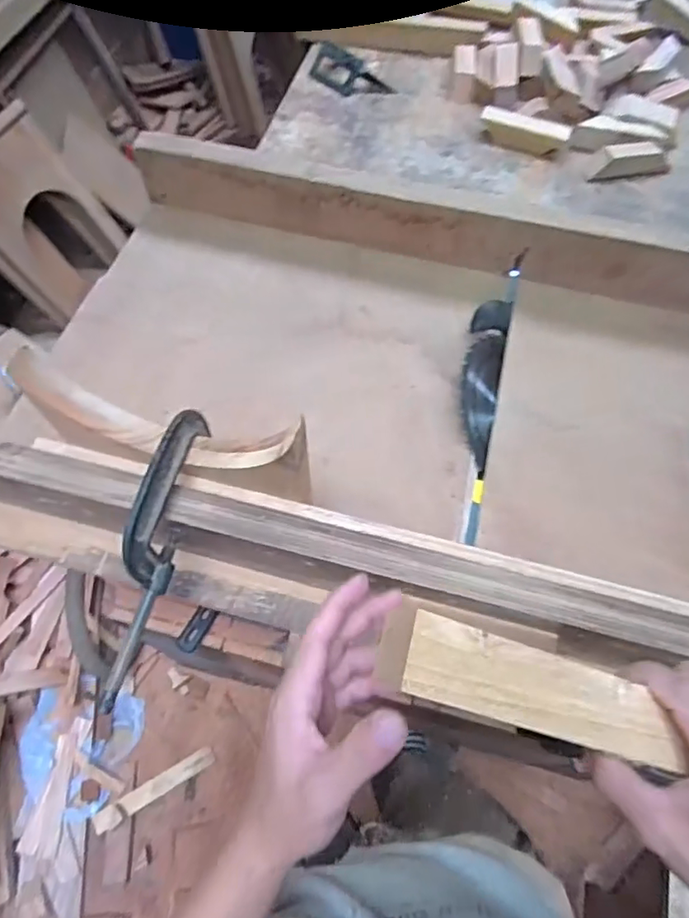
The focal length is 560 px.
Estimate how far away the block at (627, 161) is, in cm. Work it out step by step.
Edges: (588, 167), (668, 158)
Real span across the line of sight ≈ 14.7 cm
Span in the image = √((668 − 588)² + (167 − 158)²) = 81 px
Distance from the camera = focal length × real span ÷ span in the image = 560 × 14.7 ÷ 81 = 101.6 cm
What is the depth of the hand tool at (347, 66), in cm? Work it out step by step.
Edges: (316, 52), (393, 94)
Real span across the line of sight ≈ 17.5 cm
Span in the image = √((393 − 316)² + (94 − 52)²) = 88 px
Distance from the camera = focal length × real span ÷ span in the image = 560 × 17.5 ÷ 88 = 111.4 cm
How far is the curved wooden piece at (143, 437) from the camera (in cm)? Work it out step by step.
Edges: (9, 377), (308, 460)
Real span across the line of sight ≈ 29.1 cm
Span in the image = √((308 − 9)² + (460 − 377)²) = 310 px
Distance from the camera = focal length × real span ÷ span in the image = 560 × 29.1 ÷ 310 = 52.6 cm
